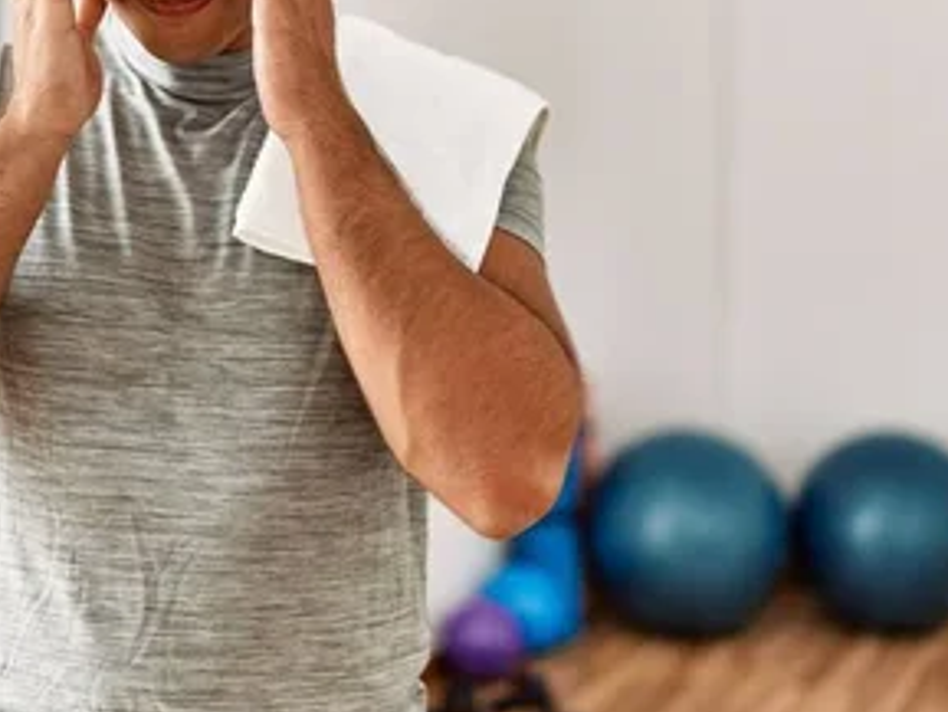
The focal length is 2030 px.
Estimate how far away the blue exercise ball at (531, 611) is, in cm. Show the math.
Edge pixels: (506, 563), (567, 644)
Real size ≈ 20.9 cm
Size in pixels = √((567 - 506)² + (644 - 563)²) = 101 px
Distance from the camera = focal length · real size / size in pixels = 2030 · 20.9 / 101 = 420.1 cm
